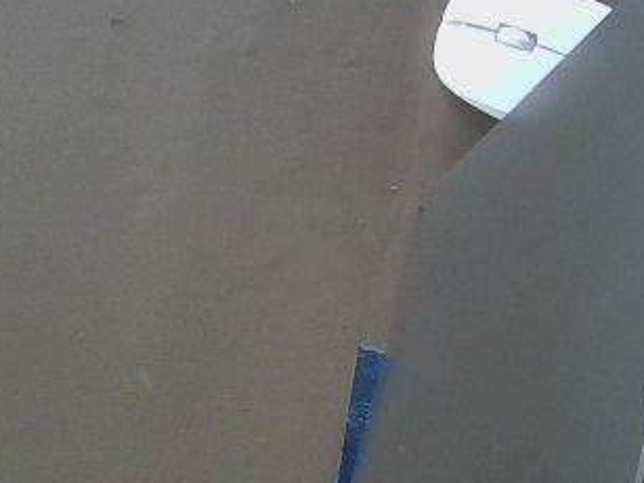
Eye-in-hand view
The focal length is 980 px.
What's the distance to pixel (294,324) from the camera position?
Roughly 35 centimeters from the viewpoint.

Estimate the distance from the camera to pixel (80,318).
Close to 34 centimeters.

Pixel (420,267) — depth?
The depth is 34 centimeters.

I want to know how far pixel (280,173) is from the camera.
The depth is 36 centimeters.

Give me the depth of pixel (45,53).
Somewhere near 36 centimeters.

Estimate how far from the lens pixel (11,391) is.
Its depth is about 33 centimeters.

I want to know how far pixel (280,465) is from the camera.
Roughly 34 centimeters from the viewpoint.

